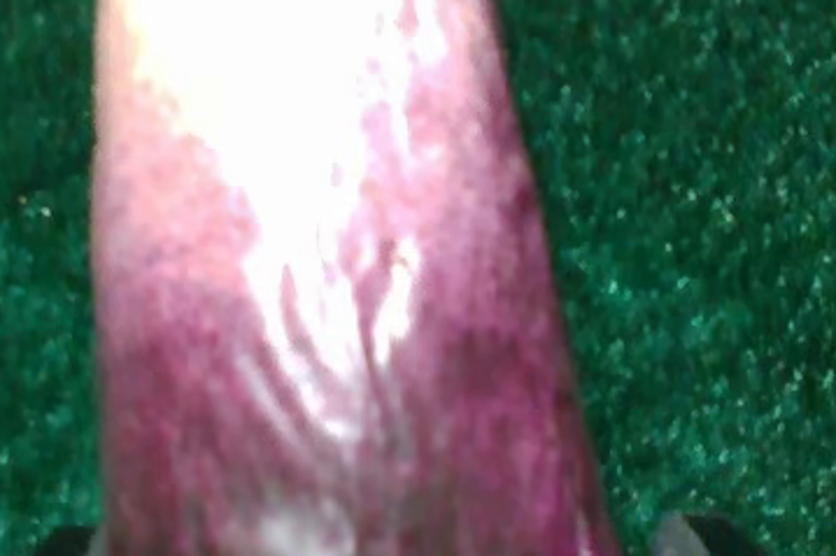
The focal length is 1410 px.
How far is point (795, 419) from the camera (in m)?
0.131
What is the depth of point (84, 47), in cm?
13.9
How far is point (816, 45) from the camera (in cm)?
12.9
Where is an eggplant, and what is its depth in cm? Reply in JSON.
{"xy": [338, 401], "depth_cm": 9.1}
